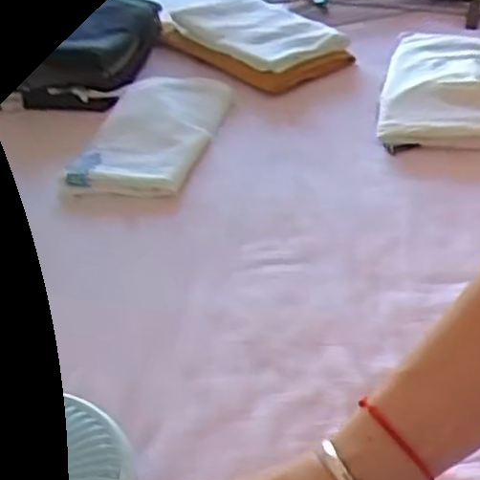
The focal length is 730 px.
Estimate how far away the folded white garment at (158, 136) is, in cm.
89.4
